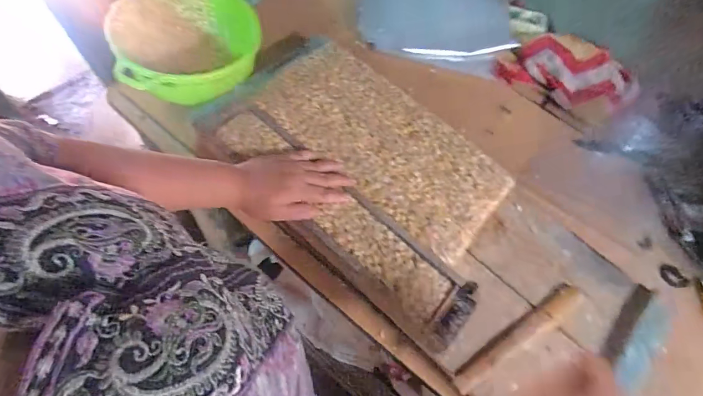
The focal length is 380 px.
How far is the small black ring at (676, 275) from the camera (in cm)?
58.4
